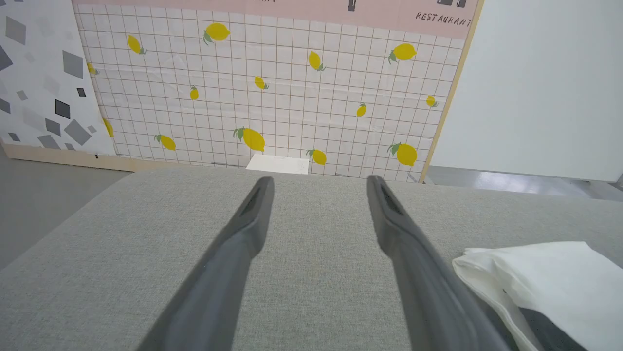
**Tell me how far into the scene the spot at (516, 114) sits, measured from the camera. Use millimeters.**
981

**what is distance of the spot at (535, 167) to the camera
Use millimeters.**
1103

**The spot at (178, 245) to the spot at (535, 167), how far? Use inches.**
58.4

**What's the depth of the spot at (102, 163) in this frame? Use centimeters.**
99.9

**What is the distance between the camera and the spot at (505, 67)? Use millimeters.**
893

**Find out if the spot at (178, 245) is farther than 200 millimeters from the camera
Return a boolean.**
true

